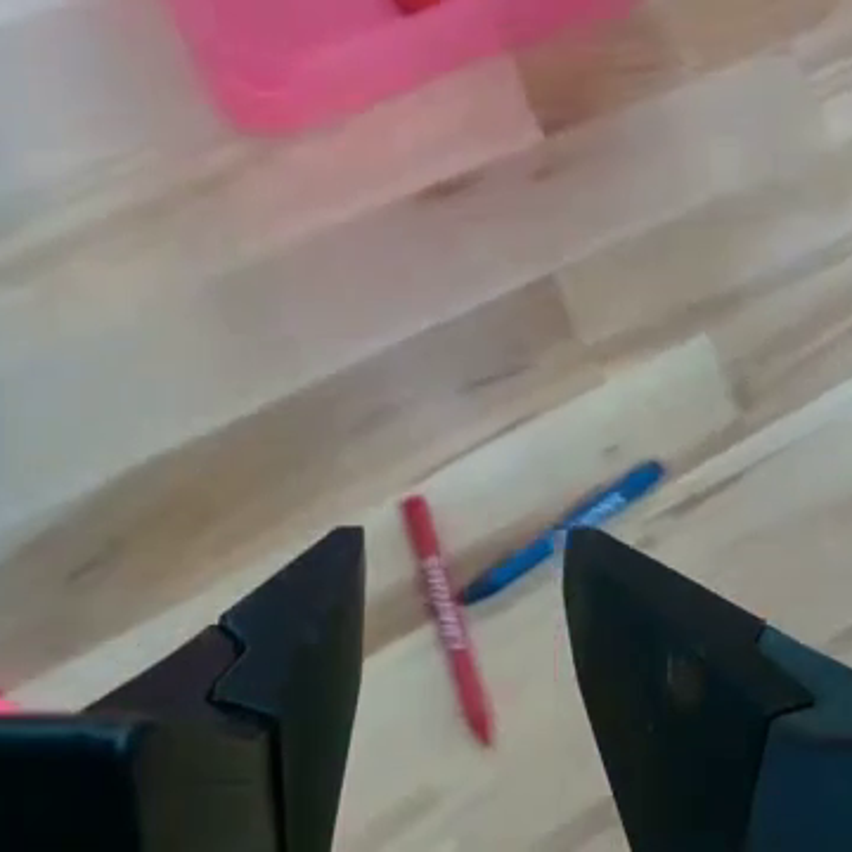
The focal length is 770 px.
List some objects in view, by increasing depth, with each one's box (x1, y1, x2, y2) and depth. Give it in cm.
1. red crayon: [402, 495, 492, 746], 25.8 cm
2. blue crayon: [459, 462, 665, 604], 27.8 cm

